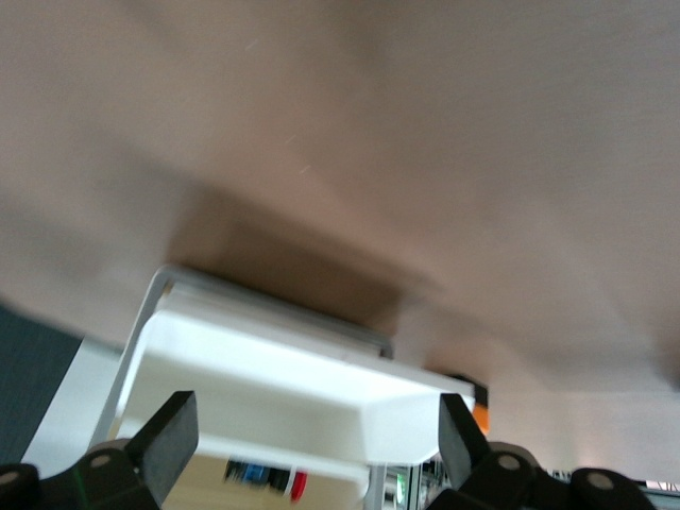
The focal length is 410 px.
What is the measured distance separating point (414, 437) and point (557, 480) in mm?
307

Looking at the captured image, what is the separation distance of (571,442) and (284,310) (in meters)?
0.718

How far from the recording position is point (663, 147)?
20.5 centimetres

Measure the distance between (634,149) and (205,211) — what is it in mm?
287

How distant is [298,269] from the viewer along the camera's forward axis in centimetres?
38.6

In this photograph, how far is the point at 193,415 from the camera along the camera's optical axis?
149 millimetres

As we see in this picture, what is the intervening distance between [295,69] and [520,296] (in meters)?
0.268

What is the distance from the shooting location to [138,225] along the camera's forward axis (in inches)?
14.46

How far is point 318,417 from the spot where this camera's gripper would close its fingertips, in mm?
304

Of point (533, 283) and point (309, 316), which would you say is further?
point (309, 316)

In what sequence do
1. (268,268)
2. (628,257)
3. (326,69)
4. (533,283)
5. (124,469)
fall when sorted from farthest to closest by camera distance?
(268,268), (533,283), (628,257), (326,69), (124,469)

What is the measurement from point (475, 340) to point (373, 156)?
0.292m

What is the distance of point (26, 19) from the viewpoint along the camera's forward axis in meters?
0.207

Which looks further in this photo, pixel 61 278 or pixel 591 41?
pixel 61 278

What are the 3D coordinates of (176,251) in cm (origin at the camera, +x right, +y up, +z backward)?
(-16.1, 0.8, -39.8)

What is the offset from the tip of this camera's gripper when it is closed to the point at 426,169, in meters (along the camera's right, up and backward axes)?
(0.060, 0.116, -0.083)

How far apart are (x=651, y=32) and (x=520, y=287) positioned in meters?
0.217

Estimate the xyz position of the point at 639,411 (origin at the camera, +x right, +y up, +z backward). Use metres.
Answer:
(0.419, -0.216, -0.579)

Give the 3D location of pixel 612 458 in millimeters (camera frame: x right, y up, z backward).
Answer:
(591, -437, -896)

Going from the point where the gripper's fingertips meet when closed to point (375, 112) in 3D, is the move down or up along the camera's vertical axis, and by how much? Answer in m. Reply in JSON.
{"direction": "up", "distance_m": 0.140}

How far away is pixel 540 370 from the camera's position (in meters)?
0.506

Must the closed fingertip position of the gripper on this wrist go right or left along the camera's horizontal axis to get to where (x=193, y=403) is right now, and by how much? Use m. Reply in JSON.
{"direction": "left", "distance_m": 0.044}

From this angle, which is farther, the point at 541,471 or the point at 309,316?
the point at 309,316

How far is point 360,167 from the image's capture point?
25.6cm

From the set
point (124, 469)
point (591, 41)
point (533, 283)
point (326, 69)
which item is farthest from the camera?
point (533, 283)

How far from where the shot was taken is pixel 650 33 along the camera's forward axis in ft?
0.532

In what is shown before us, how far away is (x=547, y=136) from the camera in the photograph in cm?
21.2
